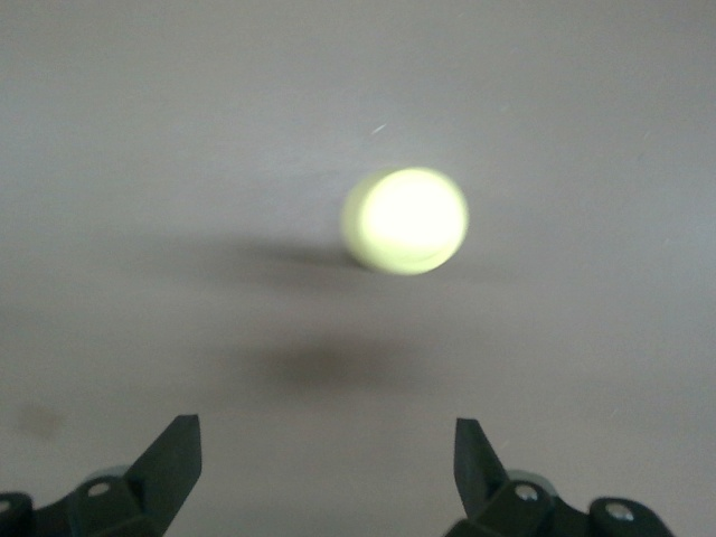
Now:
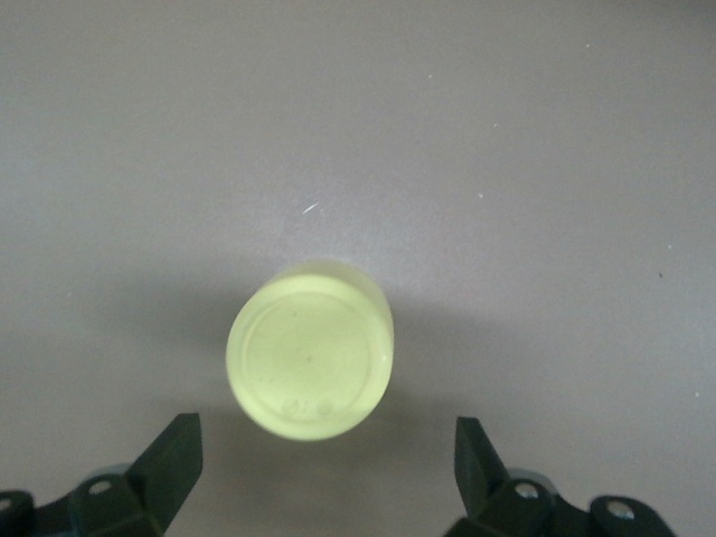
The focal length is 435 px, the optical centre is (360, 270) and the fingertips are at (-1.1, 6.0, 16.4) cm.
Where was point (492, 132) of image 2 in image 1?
[512, 55]
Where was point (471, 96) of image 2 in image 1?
[493, 27]
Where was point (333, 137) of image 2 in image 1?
[391, 69]
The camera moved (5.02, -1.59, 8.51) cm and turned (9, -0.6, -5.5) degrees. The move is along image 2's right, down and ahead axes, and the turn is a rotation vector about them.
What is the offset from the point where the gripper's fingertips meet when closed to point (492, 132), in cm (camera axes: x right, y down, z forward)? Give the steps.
Same point in image 1: (512, 55)
Lens distortion: small
Corrected for the turn = (512, 55) rotated by (-9, 0.6, 5.5) degrees = (524, 148)
Shift in x = 524 − 492 = 32 px
Pixels from centre = 524 − 360 = 164 px
Depth = (focal length × move right − pixels from centre × move ahead) ÷ shift = (435 × 5.02 − 164 × 8.51) ÷ 32 = (2183.7 − 1395.64) ÷ 32 = 788.06 ÷ 32 = 24.6 cm
Right of the camera = (x − centre x) × depth ÷ focal length = (492 − 360) × 24.6 ÷ 435 = 7.5 cm
Down from the camera = (y − centre y) × depth ÷ focal length = (132 − 270) × 24.6 ÷ 435 = -7.8 cm
Offset = (right, down, depth) − fingertips = (7.5, -7.8, 24.6) − (-1.1, 6.0, 16.4) = (8.6, -13.8, 8.2) cm
Would the fingertips close on that exact spot? no
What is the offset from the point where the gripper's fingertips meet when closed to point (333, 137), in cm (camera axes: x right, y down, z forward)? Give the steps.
Same point in image 1: (391, 69)
Lens distortion: small
Corrected for the turn = (391, 69) rotated by (-9, 0.6, 5.5) degrees = (409, 150)
Shift in x = 409 − 333 = 76 px
Pixels from centre = 409 − 360 = 49 px
Depth = (focal length × move right − pixels from centre × move ahead) ÷ shift = (435 × 5.02 − 49 × 8.51) ÷ 76 = (2183.7 − 416.99) ÷ 76 = 1766.71 ÷ 76 = 23.2 cm
Right of the camera = (x − centre x) × depth ÷ focal length = (333 − 360) × 23.2 ÷ 435 = -1.4 cm
Down from the camera = (y − centre y) × depth ÷ focal length = (137 − 270) × 23.2 ÷ 435 = -7.1 cm
Offset = (right, down, depth) − fingertips = (-1.4, -7.1, 23.2) − (-1.1, 6.0, 16.4) = (-0.3, -13.1, 6.8) cm
Would the fingertips close on that exact spot? no
